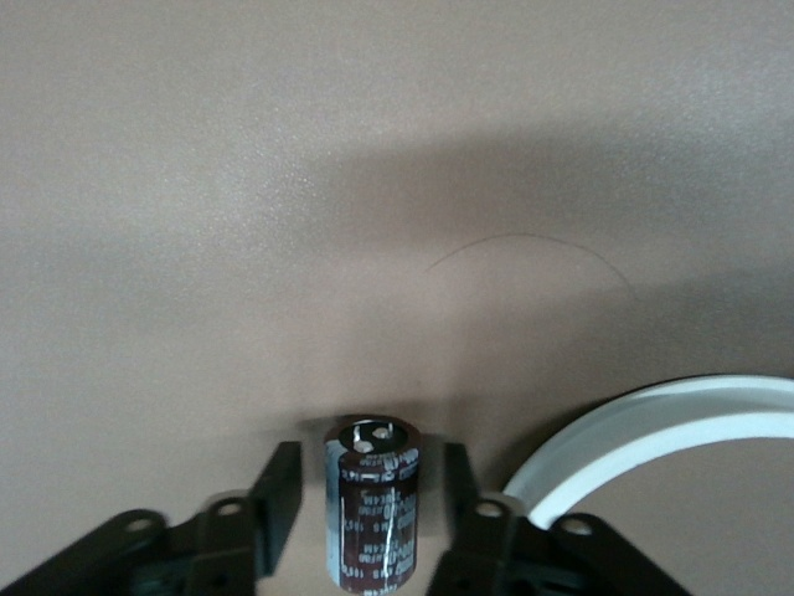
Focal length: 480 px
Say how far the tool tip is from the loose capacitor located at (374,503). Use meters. The fingertips are 0.028 meters from the loose capacitor located at (374,503).
